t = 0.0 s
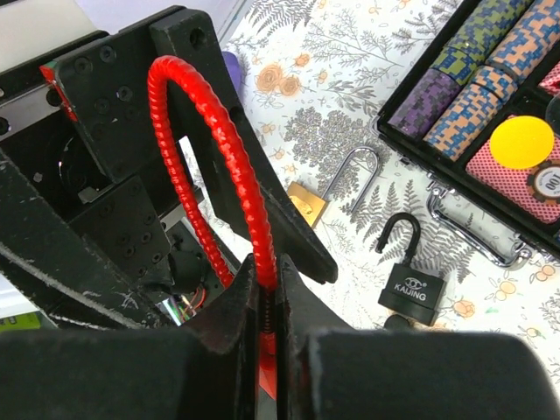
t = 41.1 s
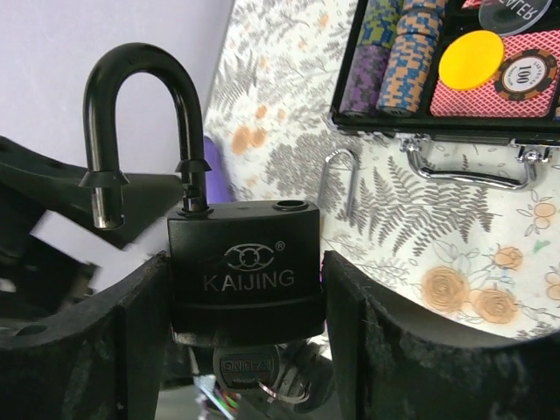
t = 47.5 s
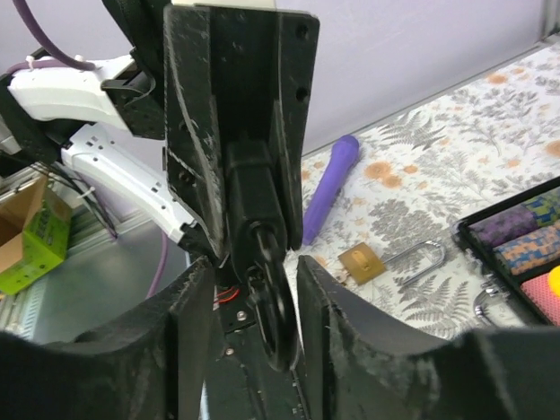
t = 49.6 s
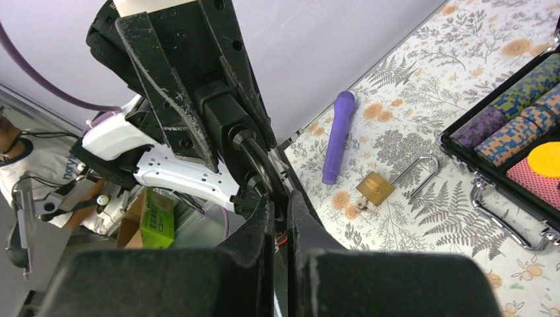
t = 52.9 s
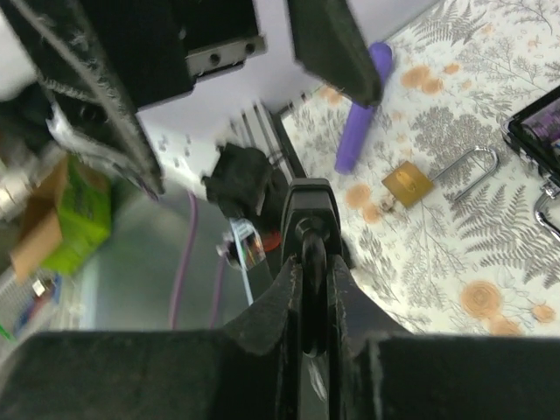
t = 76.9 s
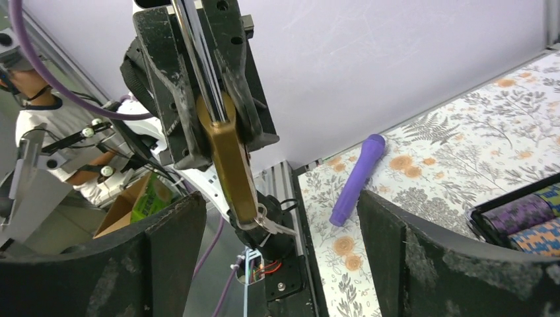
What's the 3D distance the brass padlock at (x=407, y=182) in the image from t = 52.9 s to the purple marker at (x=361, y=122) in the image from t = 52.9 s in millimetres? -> 136 mm
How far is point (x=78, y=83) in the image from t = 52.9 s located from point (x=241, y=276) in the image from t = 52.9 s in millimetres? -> 445 mm
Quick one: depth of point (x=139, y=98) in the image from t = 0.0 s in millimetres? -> 145 mm
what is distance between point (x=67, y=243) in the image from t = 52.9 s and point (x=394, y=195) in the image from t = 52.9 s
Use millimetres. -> 672 mm
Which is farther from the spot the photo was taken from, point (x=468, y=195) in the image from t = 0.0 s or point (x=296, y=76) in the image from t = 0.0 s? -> point (x=296, y=76) in the image from t = 0.0 s
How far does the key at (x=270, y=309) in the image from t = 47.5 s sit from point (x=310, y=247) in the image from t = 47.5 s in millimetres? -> 477 mm
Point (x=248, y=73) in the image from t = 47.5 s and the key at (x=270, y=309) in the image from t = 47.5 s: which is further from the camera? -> point (x=248, y=73) in the image from t = 47.5 s
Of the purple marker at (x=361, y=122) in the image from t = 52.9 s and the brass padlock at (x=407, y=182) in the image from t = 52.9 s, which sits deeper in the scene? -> the purple marker
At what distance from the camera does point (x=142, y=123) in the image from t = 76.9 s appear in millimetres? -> 415 mm
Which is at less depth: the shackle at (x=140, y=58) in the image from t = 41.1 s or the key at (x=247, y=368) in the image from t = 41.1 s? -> the shackle
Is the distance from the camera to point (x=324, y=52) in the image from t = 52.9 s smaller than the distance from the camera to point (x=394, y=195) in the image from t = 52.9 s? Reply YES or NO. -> YES
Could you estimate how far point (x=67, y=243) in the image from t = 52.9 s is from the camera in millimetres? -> 810 mm
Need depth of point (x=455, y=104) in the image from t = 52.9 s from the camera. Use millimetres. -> 506 mm
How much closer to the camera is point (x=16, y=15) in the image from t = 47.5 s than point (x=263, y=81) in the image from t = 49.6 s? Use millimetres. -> 166 mm
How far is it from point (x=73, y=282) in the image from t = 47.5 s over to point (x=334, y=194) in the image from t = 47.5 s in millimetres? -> 556 mm
